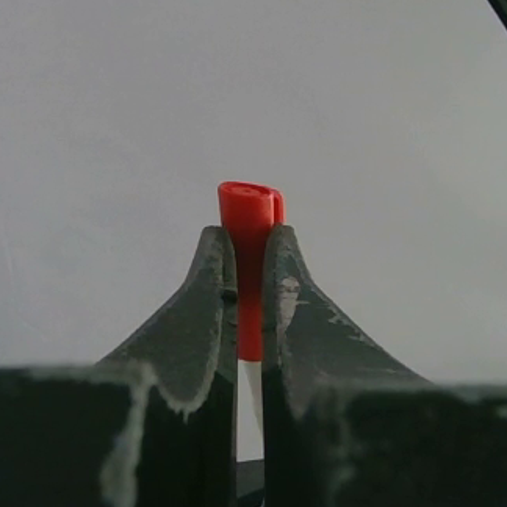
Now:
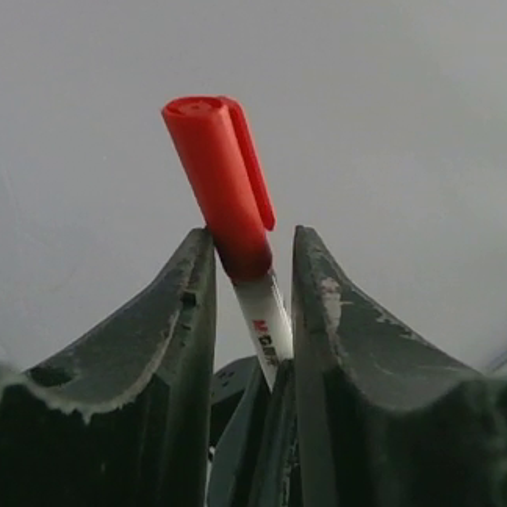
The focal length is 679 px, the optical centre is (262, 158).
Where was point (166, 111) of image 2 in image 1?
moved
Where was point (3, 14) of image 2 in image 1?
[26, 105]
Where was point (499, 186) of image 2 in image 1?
[490, 304]
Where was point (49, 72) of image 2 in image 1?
[63, 162]
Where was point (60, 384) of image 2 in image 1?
on the gripper
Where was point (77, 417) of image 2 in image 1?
on the gripper
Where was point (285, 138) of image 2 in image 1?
hidden
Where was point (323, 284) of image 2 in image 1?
on the gripper
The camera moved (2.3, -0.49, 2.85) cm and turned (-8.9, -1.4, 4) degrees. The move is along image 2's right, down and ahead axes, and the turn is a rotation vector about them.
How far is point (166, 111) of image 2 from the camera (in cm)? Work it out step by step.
Match in image 1: it moved, so can't triangulate
Depth ~ 12.3 cm
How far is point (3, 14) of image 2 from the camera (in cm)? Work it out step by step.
Match in image 1: (26, 105)
Lens distortion: small
Without the rotation = (26, 105) rotated by (8.9, 1.4, -4) degrees = (32, 14)
Parallax in x = 32 - 3 = 29 px
Pixels from centre = 32 - 262 = -230 px
Depth = (focal length * move right - pixels from centre * move ahead) / parallax = (679 * 2.3 - (-230) * 2.85) / 29 = (1561.7 - (-655.5)) / 29 = 2217.2 / 29 = 76.5 cm
